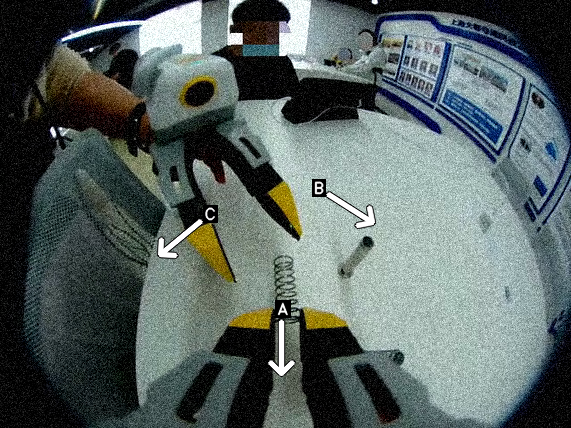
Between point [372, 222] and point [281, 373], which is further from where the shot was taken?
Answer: point [372, 222]
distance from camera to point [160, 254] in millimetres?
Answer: roughly 177 millimetres
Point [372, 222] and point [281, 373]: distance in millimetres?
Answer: roughly 203 millimetres
